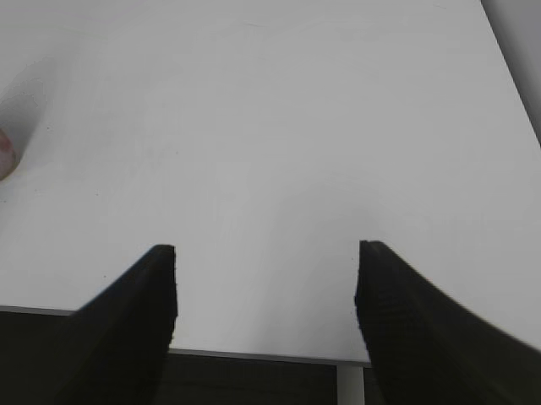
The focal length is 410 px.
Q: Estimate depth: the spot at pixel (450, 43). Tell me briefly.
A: 22.2 inches, roughly.
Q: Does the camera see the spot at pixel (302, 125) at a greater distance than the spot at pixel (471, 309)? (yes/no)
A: Yes.
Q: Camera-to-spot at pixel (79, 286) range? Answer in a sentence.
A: It's about 14.4 inches away.
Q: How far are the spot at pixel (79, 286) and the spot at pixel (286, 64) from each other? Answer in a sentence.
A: They're about 14.1 inches apart.
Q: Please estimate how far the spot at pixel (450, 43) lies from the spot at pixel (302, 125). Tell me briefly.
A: Best guess: 10.0 inches.
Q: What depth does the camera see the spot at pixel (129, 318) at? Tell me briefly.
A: Somewhere near 3.3 inches.
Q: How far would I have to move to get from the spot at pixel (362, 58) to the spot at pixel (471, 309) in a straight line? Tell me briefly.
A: Around 13.3 inches.
